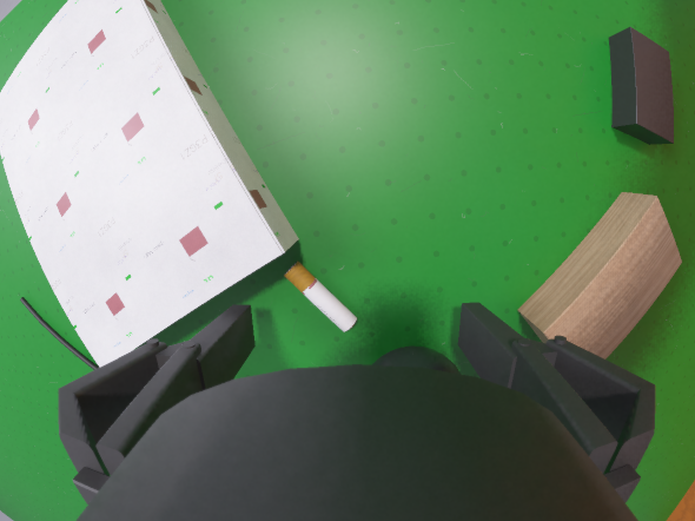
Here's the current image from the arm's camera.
Out of point (670, 334) and the block located at (608, 277), which is closer in? Format: JSON
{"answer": "block located at (608, 277)"}
i need the depth for the book located at (128, 171)
(Unit: centimeters) Format: JSON
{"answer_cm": 13.1}
distance from camera to the battery located at (320, 296) (centimeters)? Format: JSON
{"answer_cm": 16.7}
Need depth of point (271, 173) from the camera. (Unit: centimeters) Format: JSON
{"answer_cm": 16.4}
If you stretched a string from the battery located at (320, 296) straight to point (463, 121), how long would it be (centimeters)? Format: JSON
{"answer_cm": 11.7}
the depth at point (333, 344) (centimeters)? Format: JSON
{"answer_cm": 18.4}
I'd like the distance from the camera to point (255, 275). (Unit: centimeters) Format: JSON
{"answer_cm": 17.6}
How far back from the lens is point (494, 256) (centimeters)? Format: JSON
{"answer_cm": 16.9}
